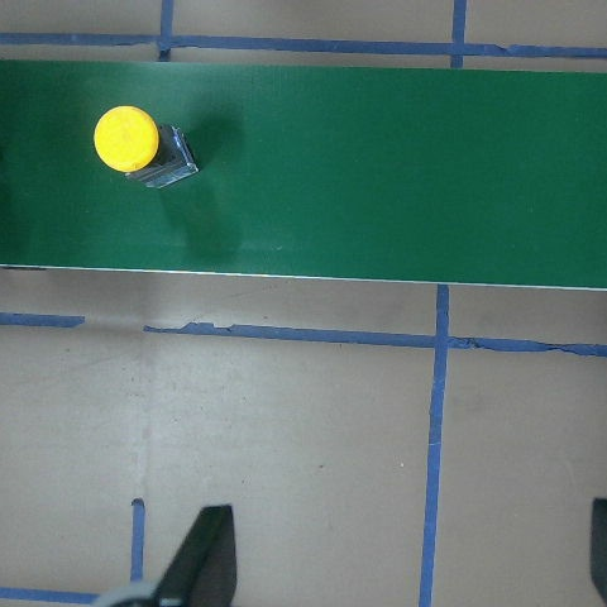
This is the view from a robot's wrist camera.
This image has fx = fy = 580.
To face the yellow button @ [125, 135] head-on, the hand should translate 157 mm to the left and 141 mm up.
The photo places the yellow button @ [125, 135] at a depth of 353 mm.
